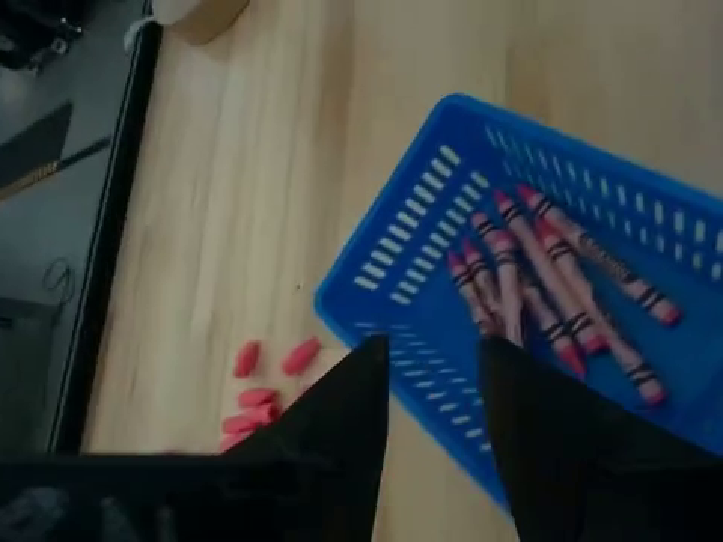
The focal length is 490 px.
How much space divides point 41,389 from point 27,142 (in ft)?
6.63

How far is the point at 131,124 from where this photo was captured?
1.680 feet

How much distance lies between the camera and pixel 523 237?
0.22 metres

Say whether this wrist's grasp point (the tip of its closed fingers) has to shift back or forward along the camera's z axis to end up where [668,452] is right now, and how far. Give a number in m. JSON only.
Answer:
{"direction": "back", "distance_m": 0.053}

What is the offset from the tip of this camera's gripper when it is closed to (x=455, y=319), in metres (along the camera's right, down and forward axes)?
(0.028, 0.004, 0.127)

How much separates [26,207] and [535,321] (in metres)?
3.80

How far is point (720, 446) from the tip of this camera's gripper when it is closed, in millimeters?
80

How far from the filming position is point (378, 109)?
31.1 cm

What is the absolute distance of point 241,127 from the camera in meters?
0.40

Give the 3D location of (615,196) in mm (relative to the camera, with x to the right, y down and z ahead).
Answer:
(91, -27, 169)

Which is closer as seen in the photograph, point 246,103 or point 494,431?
point 494,431

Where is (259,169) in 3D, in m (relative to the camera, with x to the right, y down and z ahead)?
(-0.075, -0.076, 0.373)

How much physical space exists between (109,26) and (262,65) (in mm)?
3444

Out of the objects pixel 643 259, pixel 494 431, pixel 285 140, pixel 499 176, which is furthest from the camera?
pixel 285 140

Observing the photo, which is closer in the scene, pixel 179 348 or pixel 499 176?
pixel 499 176

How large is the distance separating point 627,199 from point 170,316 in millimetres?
340

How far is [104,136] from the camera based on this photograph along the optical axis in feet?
9.14

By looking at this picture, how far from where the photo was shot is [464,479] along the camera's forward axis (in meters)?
0.22

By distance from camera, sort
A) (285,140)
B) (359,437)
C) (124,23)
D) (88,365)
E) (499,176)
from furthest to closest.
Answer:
(124,23) → (88,365) → (285,140) → (499,176) → (359,437)

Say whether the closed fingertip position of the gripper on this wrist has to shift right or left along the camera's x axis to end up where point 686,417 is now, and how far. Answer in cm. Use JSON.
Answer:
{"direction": "right", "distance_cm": 9.8}

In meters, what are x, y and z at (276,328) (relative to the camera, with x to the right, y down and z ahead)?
(-0.054, 0.037, 0.318)

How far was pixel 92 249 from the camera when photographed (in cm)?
47.4

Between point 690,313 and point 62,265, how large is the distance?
3045 mm

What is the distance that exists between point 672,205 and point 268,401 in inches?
9.31

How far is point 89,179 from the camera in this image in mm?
2762

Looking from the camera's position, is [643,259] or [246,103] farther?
[246,103]

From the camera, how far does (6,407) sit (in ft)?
8.57
